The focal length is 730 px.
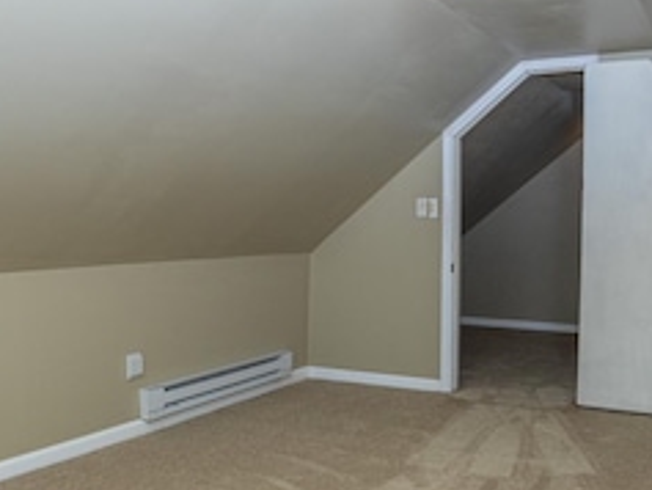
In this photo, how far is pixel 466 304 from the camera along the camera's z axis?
7875 millimetres

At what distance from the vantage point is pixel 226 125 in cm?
329

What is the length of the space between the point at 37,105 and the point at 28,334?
4.15 feet

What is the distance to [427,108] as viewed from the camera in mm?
4357

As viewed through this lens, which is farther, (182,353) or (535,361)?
(535,361)

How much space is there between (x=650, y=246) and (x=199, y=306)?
2664 millimetres

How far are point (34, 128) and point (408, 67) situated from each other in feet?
6.26

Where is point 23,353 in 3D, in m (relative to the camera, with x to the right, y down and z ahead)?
(-1.35, 0.50, 3.34)

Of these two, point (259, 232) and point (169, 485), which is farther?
point (259, 232)

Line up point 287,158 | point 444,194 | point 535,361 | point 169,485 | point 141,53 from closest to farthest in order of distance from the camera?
point 141,53
point 169,485
point 287,158
point 444,194
point 535,361

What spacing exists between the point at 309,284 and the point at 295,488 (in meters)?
2.31

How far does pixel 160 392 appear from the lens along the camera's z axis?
3.93 meters

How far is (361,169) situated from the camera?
4576 mm

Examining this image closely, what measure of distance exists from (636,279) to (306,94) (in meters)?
2.24

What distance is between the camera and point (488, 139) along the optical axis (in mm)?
5633

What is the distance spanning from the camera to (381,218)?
4989 millimetres

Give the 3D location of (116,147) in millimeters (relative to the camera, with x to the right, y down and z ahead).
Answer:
(-823, -377, 2995)

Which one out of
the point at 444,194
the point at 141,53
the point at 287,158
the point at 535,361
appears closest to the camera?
the point at 141,53

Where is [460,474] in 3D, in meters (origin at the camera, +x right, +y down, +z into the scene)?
(0.62, 1.05, 3.19)

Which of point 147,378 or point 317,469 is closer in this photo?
point 317,469

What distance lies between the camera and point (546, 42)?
414cm

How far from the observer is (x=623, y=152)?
423 cm

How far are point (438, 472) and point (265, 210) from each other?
1830mm
